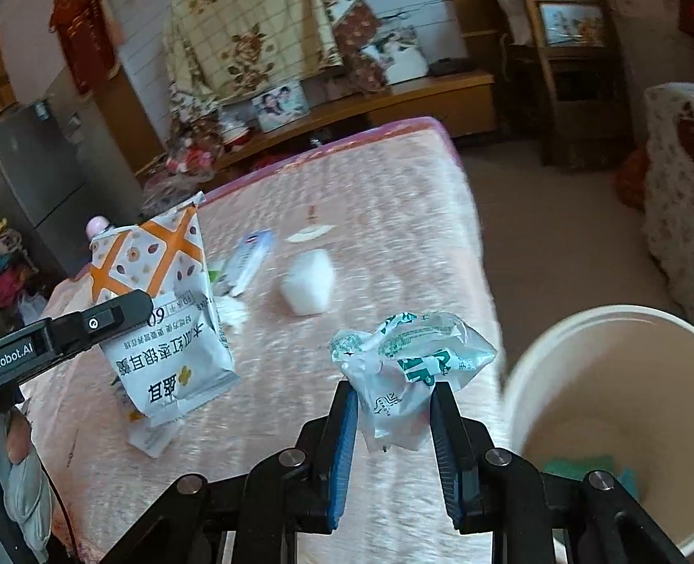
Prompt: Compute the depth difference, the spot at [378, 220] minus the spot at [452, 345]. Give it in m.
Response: 0.289 metres

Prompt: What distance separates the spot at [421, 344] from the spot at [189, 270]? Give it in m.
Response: 0.132 metres

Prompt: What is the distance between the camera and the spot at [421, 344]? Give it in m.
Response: 0.111 metres

